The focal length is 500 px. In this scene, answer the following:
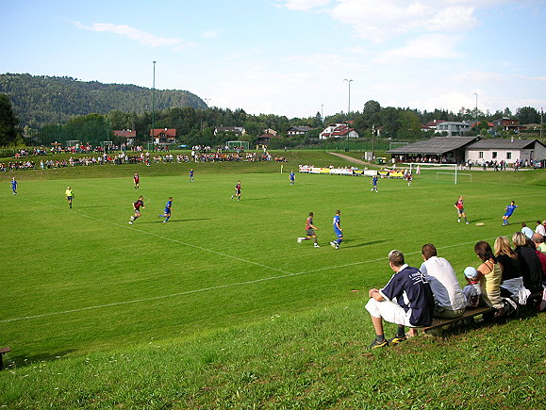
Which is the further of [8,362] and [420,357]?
[8,362]

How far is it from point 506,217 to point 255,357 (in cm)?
2543

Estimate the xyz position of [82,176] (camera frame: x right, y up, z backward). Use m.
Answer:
(-26.56, 3.94, -69.45)

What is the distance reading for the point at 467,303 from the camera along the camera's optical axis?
8.59 metres

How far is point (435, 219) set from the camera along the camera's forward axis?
1245 inches

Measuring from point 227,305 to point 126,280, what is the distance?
4.70 metres

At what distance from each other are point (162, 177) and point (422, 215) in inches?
1810

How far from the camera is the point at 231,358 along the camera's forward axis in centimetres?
799

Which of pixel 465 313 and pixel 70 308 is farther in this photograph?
pixel 70 308

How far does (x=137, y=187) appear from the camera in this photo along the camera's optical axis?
168 ft

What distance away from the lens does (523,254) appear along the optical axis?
9507mm

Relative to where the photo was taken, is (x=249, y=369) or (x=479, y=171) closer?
(x=249, y=369)

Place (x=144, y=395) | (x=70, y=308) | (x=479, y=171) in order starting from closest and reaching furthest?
(x=144, y=395) < (x=70, y=308) < (x=479, y=171)

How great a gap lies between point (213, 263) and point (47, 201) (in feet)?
88.7

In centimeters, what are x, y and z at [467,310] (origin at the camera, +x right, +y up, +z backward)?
(333, -181, -858)

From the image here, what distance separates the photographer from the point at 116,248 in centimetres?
2308

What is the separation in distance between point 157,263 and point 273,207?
17.5m

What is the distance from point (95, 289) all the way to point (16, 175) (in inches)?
2271

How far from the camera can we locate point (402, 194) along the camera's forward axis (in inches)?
1865

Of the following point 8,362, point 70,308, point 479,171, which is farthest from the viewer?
point 479,171

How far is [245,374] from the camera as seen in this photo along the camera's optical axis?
7.02m

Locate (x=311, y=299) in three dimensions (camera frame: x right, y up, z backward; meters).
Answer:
(1.19, -2.89, -15.33)

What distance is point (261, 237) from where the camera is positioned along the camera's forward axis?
25.6m
